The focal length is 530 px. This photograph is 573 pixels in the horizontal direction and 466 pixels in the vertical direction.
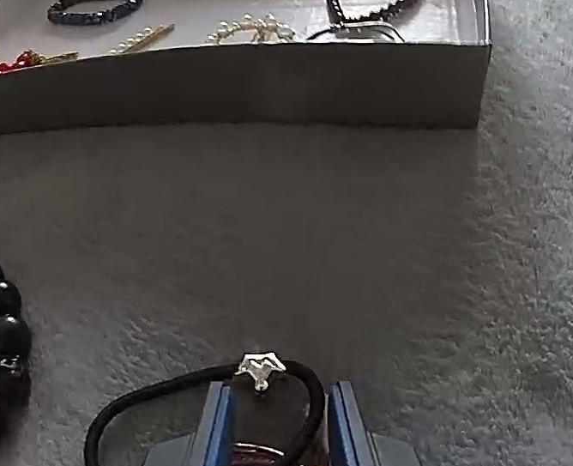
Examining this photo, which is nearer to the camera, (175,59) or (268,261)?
(268,261)

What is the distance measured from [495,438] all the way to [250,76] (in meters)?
0.137

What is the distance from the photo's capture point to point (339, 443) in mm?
95

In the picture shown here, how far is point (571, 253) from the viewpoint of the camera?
0.445 feet

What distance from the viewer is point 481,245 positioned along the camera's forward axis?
0.144 m

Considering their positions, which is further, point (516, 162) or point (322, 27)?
point (322, 27)

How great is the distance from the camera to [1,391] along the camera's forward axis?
5.09 inches

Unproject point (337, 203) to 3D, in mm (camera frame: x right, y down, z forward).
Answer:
(16, -9, 164)

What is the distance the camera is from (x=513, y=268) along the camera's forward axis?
0.449 feet

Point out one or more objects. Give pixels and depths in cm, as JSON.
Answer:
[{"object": "grey tray", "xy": [197, 105], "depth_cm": 19.4}, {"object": "silver charm", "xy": [261, 370], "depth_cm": 12.9}]

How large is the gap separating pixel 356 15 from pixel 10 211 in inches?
6.96

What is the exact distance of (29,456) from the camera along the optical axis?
12.4 centimetres

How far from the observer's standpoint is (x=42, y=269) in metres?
0.167

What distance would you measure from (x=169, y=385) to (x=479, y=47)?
13.6 cm

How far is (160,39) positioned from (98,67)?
7.9cm

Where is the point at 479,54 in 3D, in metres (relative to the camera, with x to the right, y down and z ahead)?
(0.061, -0.057, 0.153)

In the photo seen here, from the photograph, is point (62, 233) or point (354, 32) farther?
point (354, 32)

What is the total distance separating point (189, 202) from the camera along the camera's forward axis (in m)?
0.174
